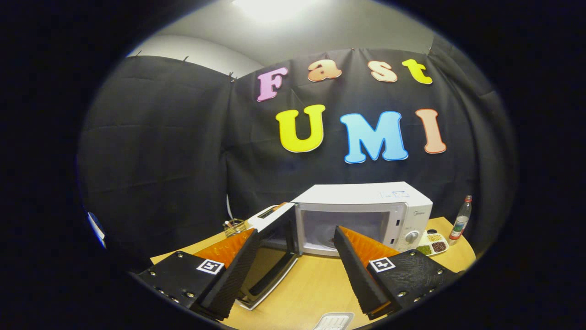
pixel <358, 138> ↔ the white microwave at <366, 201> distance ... 0.503 metres
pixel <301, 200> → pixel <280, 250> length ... 0.183 metres
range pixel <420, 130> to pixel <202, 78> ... 1.577 metres
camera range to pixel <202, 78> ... 0.801 metres
